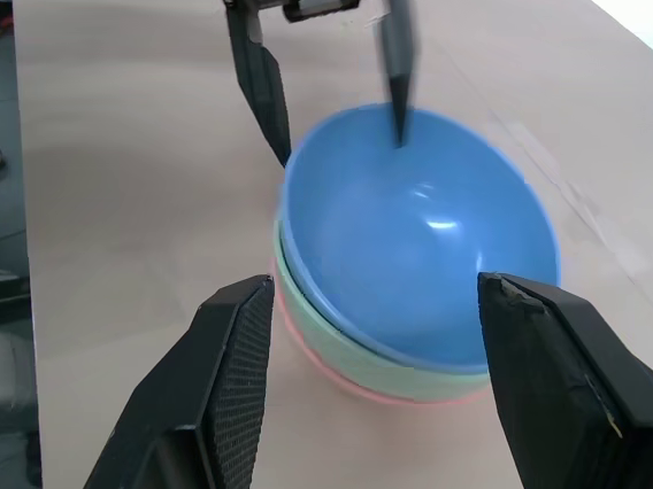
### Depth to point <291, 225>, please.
Approx. 7.7 inches.

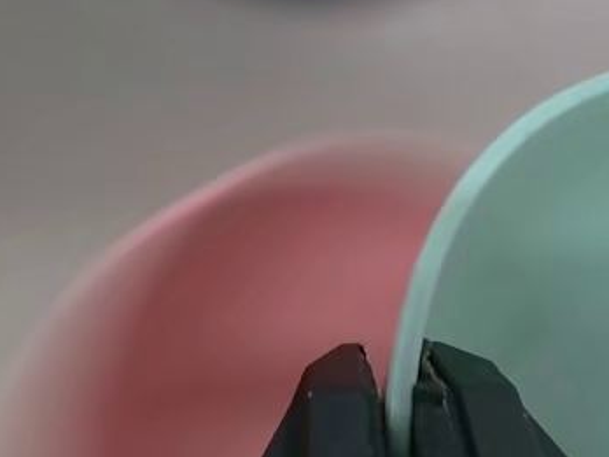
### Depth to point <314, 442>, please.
Approx. 2.6 inches.

